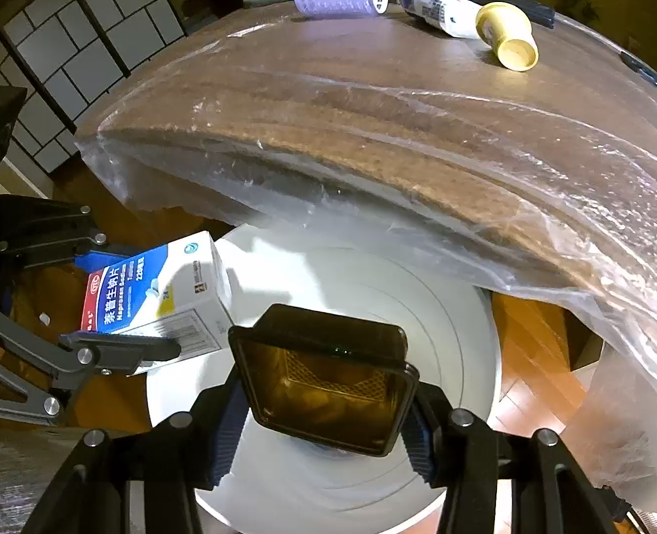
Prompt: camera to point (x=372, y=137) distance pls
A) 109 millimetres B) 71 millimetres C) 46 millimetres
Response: A

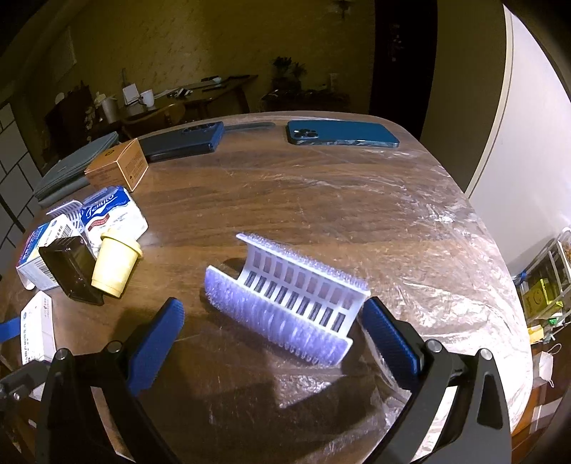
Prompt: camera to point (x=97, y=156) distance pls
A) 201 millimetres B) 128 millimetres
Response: A

